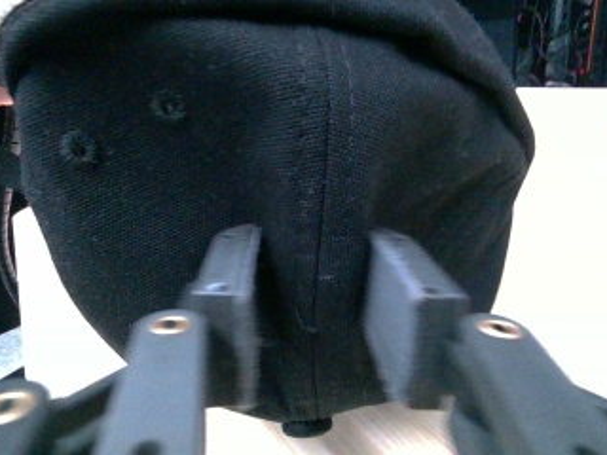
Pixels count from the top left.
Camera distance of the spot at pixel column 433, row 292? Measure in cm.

The camera is 7.2 cm from the spot at pixel column 433, row 292.

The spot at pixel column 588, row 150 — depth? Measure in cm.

The spot at pixel column 588, row 150 sits about 34.2 cm away.

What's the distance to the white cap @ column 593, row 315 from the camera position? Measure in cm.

This image doesn't seem to have a white cap in it.

